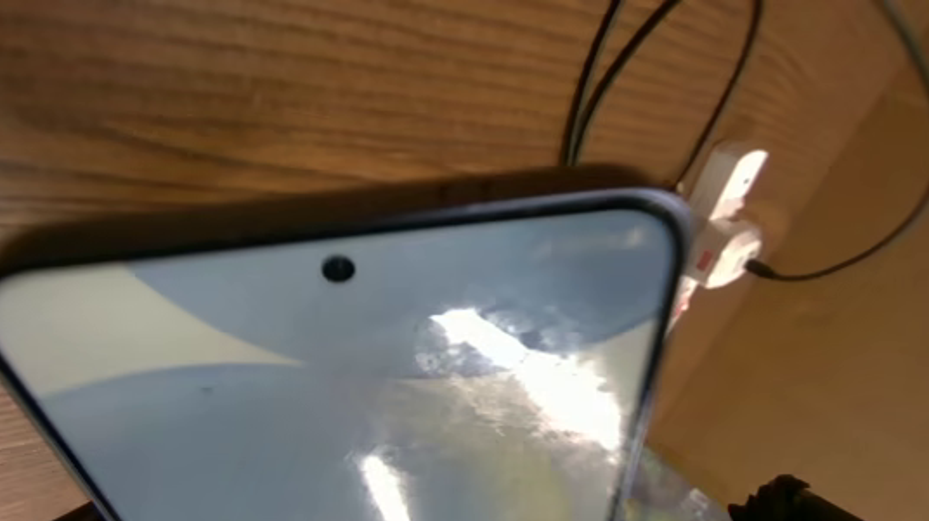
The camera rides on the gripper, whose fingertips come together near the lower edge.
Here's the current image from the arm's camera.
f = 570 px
the phone @ <333, 405> from fingertips, gripper axes: 0.012 m left, then 0.033 m up, then 0.016 m back
